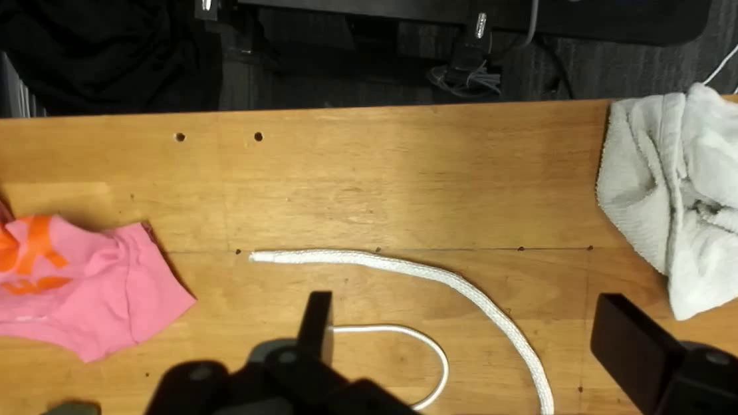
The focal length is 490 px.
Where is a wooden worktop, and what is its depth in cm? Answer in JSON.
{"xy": [411, 179], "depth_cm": 48.9}
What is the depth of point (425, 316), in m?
0.515
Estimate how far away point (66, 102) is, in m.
1.406
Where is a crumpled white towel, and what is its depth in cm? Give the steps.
Position in the image: (703, 193)
Endpoints: (696, 84), (696, 314)
Apparent size = 314 - 84 = 230 px
True size ~ 21.1 cm
Distance = focal length * true size / apparent size = 490 * 21.1 / 230 = 45.0 cm
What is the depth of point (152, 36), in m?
1.371
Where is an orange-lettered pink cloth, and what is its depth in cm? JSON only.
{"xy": [72, 286], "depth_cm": 52.1}
